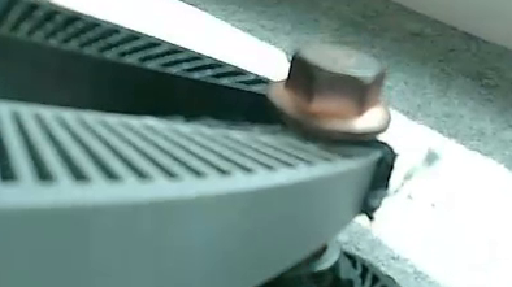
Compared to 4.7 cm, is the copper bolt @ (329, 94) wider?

Nope

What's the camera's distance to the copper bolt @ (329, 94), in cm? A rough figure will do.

About 10 cm

